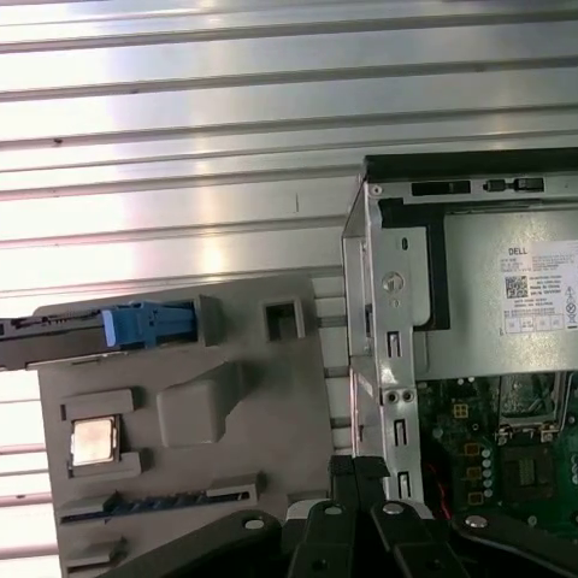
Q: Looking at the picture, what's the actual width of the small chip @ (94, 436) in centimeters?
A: approximately 3.4 centimetres
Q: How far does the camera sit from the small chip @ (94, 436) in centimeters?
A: approximately 35.5 centimetres
